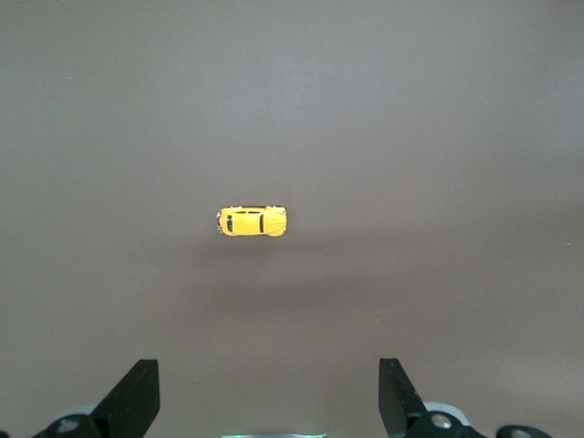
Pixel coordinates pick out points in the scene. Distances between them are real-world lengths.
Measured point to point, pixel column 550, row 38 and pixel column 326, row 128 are 361 mm apart.
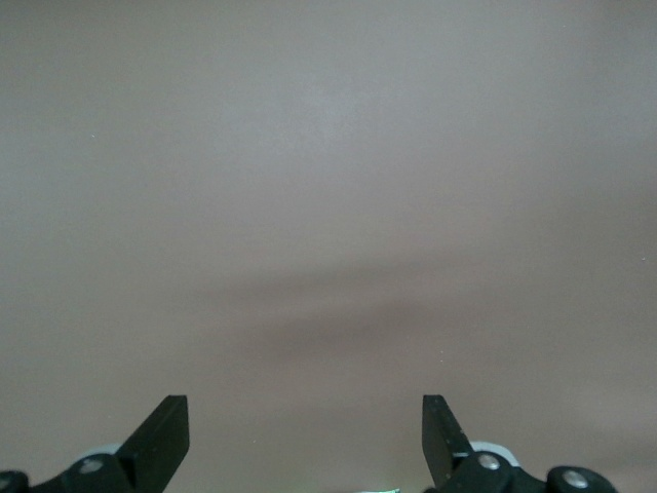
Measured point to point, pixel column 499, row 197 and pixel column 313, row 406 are 438 mm apart.
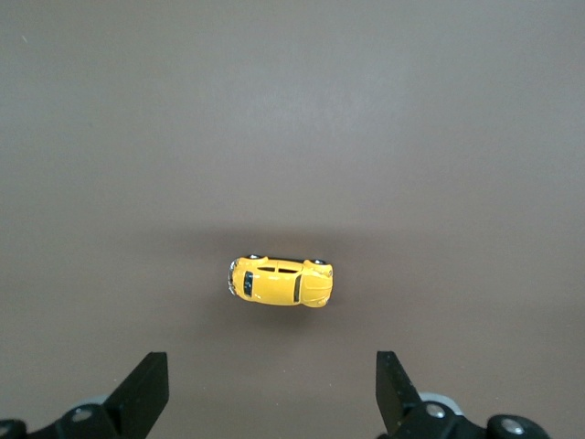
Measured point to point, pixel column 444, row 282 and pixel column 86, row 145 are 409 mm apart.
